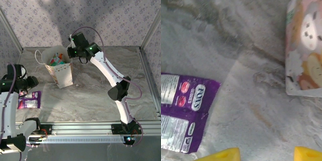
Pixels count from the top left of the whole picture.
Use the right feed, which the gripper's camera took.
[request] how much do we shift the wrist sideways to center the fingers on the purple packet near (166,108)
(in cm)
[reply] 15.7 cm left.
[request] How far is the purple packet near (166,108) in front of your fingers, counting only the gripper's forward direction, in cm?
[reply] Approximately 15.1 cm.
